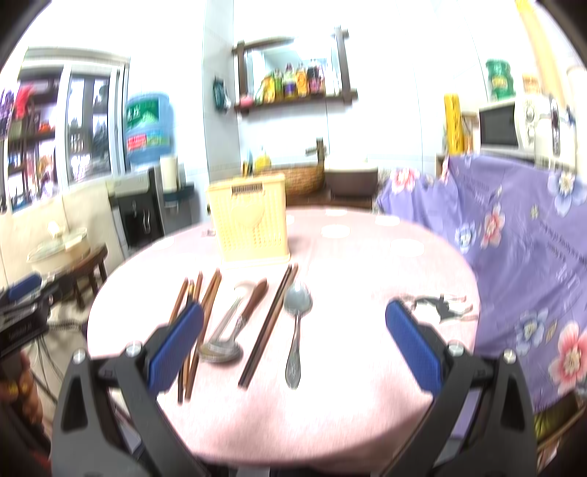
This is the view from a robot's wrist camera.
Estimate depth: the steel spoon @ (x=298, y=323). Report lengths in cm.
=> Its depth is about 25.6 centimetres.
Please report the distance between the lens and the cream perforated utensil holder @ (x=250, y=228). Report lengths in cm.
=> Depth: 39.6 centimetres.
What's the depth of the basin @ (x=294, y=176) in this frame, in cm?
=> Looks like 98.0 centimetres.
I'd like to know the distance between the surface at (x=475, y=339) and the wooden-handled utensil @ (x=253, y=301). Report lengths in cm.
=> approx 29.1 centimetres
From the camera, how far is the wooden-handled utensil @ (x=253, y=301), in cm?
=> Looks like 29.5 centimetres.
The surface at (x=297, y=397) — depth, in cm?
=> I'd estimate 16.0 centimetres.
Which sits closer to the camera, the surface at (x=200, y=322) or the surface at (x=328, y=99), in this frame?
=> The surface at (x=200, y=322) is closest.
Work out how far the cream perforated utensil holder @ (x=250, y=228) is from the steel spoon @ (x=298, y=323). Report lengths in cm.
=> Best guess: 20.2 centimetres.
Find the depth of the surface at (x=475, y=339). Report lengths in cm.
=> That's 17.7 centimetres.
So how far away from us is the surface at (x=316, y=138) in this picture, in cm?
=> That's 128.4 centimetres.
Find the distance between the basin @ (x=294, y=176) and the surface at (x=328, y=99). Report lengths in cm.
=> Approximately 61.1 centimetres.
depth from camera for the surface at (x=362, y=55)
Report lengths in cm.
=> Somewhere near 102.3 centimetres.
